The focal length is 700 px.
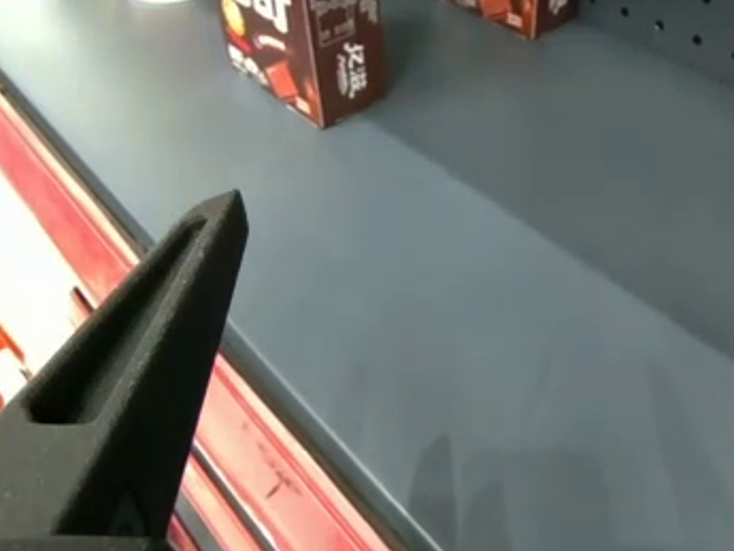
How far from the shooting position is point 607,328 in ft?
0.801

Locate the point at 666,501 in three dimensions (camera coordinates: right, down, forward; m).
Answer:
(0.090, 0.068, 0.203)

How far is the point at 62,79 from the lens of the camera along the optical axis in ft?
1.251

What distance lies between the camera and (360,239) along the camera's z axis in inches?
11.20

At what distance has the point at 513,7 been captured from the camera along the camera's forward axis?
39.4 centimetres

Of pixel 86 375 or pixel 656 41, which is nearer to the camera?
pixel 86 375

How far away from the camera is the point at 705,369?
0.229m

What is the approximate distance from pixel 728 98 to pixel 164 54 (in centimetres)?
29.3

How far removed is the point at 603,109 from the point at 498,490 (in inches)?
7.66

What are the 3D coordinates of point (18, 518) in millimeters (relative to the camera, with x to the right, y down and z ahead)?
(-32, 23, 73)

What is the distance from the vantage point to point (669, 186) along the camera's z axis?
0.933 feet

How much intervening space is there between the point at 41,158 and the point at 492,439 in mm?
249

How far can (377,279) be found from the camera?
0.271 metres

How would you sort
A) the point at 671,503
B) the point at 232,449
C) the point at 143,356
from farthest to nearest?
1. the point at 232,449
2. the point at 671,503
3. the point at 143,356

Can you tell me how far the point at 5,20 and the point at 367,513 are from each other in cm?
37.0

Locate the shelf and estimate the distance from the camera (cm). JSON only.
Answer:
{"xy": [596, 281], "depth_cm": 25.7}

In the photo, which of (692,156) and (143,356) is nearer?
(143,356)

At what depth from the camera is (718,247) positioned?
0.261 meters
